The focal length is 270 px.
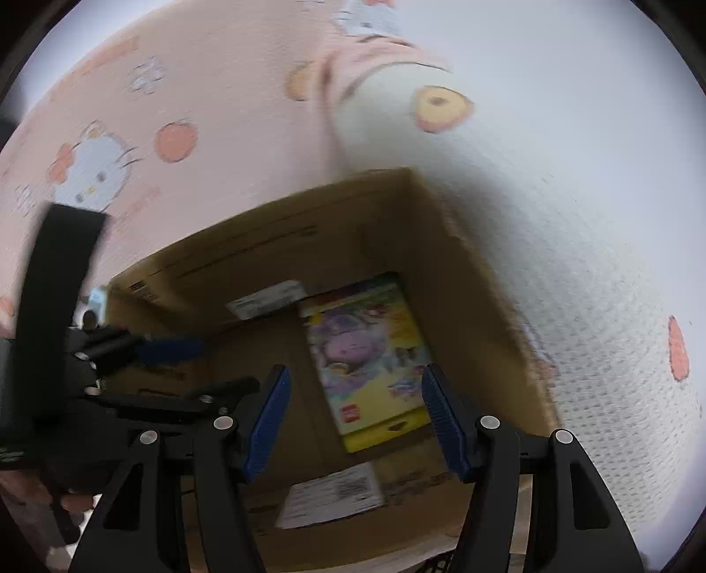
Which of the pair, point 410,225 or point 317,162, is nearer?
point 410,225

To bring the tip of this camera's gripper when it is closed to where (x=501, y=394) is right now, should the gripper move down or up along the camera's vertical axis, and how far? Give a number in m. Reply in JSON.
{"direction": "down", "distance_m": 0.038}

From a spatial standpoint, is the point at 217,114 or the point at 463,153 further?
the point at 217,114

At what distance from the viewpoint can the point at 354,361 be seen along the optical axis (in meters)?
0.31

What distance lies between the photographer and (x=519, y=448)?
60 millimetres

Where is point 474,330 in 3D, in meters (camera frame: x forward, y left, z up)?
(0.201, -0.096, -0.027)

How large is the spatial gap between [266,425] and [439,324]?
21.7 centimetres

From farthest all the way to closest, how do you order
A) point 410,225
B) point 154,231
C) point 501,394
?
point 154,231
point 410,225
point 501,394

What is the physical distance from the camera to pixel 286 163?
1.285 feet

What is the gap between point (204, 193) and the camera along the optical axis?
0.37m

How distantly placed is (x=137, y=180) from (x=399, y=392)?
0.49m

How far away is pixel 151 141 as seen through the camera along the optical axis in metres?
0.27

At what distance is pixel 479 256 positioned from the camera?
0.581ft

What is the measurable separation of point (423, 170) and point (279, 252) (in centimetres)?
14.8

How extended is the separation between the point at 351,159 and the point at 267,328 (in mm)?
242

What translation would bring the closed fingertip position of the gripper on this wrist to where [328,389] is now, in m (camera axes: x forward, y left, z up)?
(0.171, 0.029, -0.071)

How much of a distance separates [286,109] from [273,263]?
0.27 meters

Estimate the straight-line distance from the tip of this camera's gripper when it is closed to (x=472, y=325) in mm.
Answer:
120

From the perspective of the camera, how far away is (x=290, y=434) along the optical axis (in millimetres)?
285

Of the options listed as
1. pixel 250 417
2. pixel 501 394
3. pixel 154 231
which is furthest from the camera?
pixel 154 231

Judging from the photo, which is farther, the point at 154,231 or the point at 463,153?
the point at 154,231

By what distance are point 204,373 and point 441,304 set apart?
0.986ft

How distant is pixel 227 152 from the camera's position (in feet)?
1.13

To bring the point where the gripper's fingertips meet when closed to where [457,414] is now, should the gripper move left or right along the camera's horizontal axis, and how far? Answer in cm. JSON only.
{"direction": "right", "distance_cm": 3.4}

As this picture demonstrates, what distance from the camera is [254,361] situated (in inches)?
12.69

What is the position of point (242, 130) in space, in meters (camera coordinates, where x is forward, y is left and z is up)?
(0.332, 0.168, 0.252)

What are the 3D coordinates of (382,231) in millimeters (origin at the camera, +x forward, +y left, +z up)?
(261, -29, 64)
